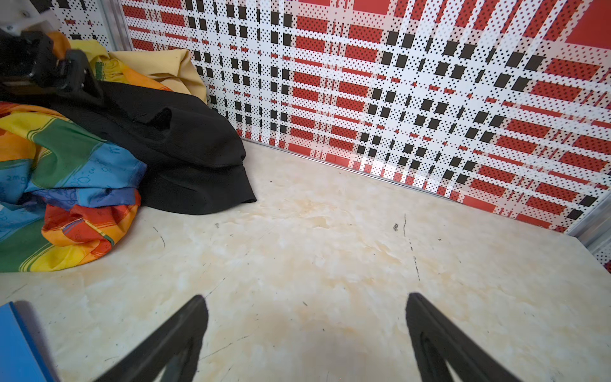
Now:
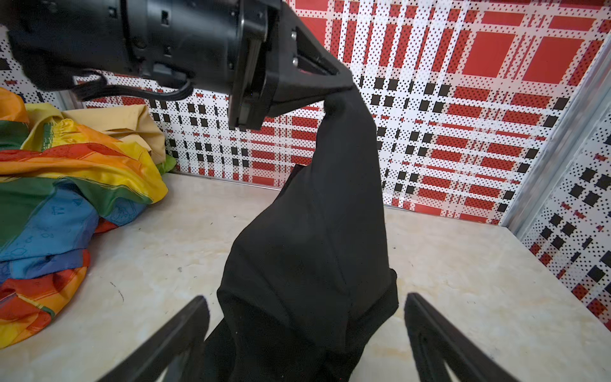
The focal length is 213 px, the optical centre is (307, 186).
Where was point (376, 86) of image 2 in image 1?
[446, 52]
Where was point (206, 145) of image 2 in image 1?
[246, 105]
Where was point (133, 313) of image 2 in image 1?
[173, 260]
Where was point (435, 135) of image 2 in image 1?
[508, 119]
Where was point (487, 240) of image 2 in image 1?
[550, 248]
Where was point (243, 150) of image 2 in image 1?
[283, 114]
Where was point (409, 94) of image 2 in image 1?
[485, 64]
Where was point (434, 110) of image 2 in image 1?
[515, 87]
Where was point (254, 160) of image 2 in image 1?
[292, 127]
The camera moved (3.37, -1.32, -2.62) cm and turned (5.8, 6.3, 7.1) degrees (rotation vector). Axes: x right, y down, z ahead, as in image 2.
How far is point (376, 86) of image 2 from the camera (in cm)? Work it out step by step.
Match in image 1: (446, 52)
Lens distortion: small, but non-square pixels can throw off triangulation
Depth by eye ≈ 48.6 cm
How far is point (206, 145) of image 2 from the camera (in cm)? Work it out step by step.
Match in image 1: (246, 105)
Lens distortion: small
Corrected for the turn = (246, 105) rotated by (-5.8, -6.3, -7.1) degrees = (214, 136)
Disparity in y = 136 - 145 = -9 px, too small to triangulate
Depth by eye ≈ 62.3 cm
